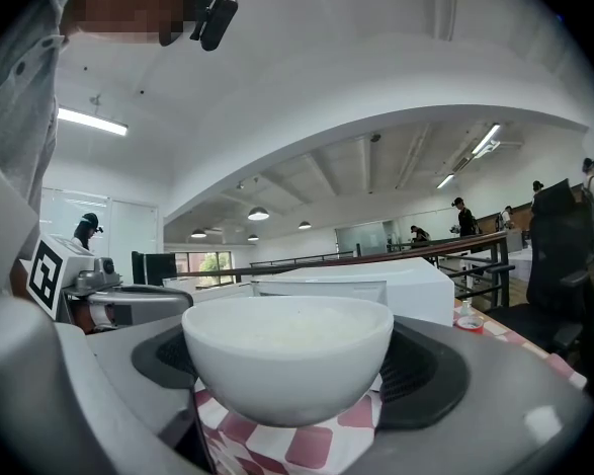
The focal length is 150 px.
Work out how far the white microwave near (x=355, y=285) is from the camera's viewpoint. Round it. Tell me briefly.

From where the picture was taken, the white microwave near (x=355, y=285) is about 25 cm away.

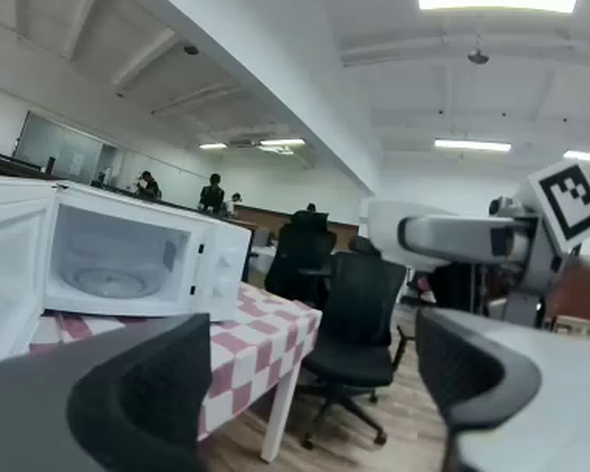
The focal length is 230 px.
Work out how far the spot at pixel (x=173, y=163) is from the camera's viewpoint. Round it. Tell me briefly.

From where the picture was taken, the spot at pixel (x=173, y=163) is about 636 cm away.

